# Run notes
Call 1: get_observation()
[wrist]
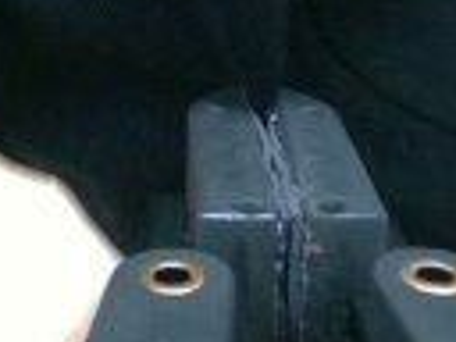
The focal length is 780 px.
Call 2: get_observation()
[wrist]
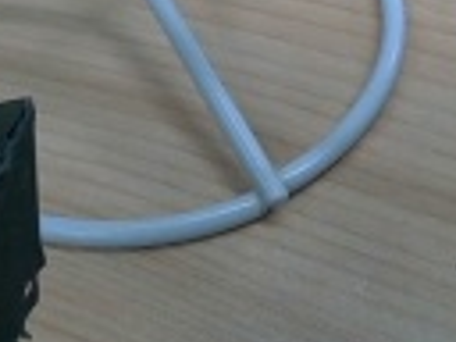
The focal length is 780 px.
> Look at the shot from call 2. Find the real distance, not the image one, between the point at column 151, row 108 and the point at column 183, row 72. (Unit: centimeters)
Roughly 1.3 cm
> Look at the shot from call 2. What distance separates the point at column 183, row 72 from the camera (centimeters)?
Roughly 19.1 cm
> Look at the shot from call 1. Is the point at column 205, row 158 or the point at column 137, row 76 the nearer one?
The point at column 205, row 158
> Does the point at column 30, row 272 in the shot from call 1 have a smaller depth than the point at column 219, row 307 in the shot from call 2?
No
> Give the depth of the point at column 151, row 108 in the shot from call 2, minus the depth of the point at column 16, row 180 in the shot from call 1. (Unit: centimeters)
-6.8 cm
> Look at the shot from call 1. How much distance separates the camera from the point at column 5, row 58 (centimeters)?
Roughly 12.5 cm
